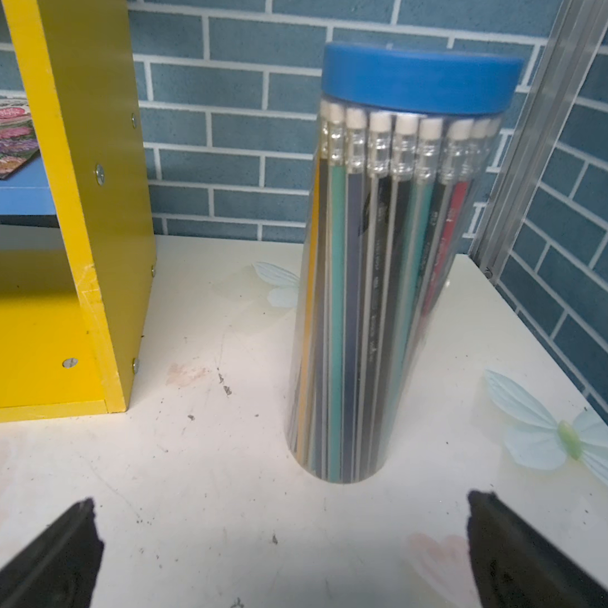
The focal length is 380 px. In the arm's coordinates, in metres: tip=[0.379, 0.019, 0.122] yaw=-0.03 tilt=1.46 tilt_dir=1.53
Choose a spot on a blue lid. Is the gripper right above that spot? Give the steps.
Blue lid: pixel (422, 81)
Going straight down, the gripper lands: below the image
Gap right in the image ≈ 0.038 m
Gap up in the image ≈ 0.074 m
Image right, in the arm's axes = (cos(yaw), sin(yaw)) = (cos(-0.03), sin(-0.03)) = (1.000, -0.030)
Image up, in the arm's axes = (-sin(yaw), cos(yaw)) = (0.030, 1.000)
Move = gap right * image right + gap up * image up = 0.038 * (1.000, -0.030) + 0.074 * (0.030, 1.000) = (0.040, 0.073) m
Goal = tip + move = (0.379, 0.019) + (0.040, 0.073) = (0.419, 0.092) m
Length of the move = sqrt(0.040^2 + 0.073^2) = 0.083 m
Lined up (within 0.02 m)? 0.083 >= 0.02, so no
